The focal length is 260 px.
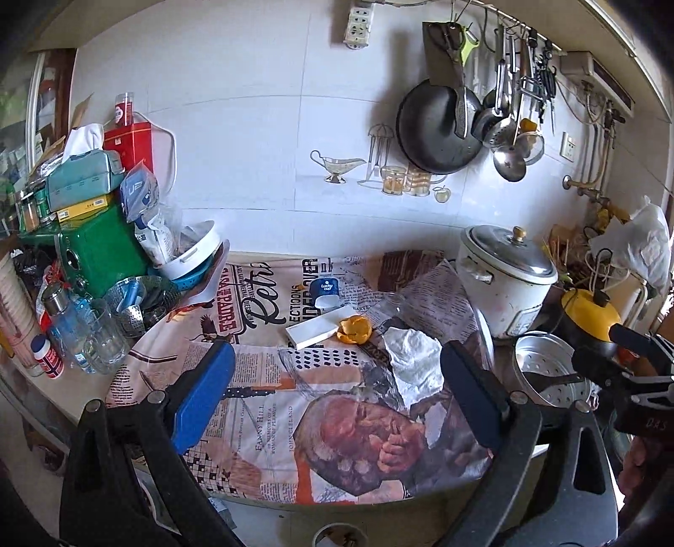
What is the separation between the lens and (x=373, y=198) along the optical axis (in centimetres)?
63.1

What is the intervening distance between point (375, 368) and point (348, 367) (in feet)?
0.17

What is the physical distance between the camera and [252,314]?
1.804ft

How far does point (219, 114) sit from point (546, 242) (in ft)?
3.52

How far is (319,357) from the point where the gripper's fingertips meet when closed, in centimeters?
36.4

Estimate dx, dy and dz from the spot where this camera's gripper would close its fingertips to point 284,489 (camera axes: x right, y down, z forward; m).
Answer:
(-0.072, 0.260, 0.122)

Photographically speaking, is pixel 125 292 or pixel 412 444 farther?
pixel 125 292

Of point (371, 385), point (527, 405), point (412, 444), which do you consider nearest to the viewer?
point (527, 405)

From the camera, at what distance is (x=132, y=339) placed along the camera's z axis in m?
0.38

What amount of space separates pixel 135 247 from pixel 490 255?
80.2cm

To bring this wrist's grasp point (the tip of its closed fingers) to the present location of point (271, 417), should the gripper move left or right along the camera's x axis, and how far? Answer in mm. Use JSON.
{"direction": "left", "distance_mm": 102}

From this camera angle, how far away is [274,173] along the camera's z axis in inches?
23.20

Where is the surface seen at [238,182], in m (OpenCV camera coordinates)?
(-0.250, -0.225, 0.595)

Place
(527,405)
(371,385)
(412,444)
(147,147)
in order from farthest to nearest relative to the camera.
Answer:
(147,147) → (371,385) → (412,444) → (527,405)

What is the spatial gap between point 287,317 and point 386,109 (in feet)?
1.74

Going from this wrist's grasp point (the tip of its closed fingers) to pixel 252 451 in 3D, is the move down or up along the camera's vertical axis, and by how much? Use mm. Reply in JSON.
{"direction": "down", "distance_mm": 227}

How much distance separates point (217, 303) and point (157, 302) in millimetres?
151

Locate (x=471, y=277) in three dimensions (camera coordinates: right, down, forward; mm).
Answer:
(277, 12, 487)

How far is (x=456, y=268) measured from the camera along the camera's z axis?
1.824 ft

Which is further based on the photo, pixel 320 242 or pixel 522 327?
pixel 320 242

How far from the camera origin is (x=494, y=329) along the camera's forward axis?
469 mm

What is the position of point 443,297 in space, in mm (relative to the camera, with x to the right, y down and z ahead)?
(230, 57, 529)

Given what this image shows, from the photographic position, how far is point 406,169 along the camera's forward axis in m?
0.59

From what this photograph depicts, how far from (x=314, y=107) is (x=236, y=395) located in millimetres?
609

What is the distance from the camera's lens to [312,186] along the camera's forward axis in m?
0.61

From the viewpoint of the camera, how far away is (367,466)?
293mm
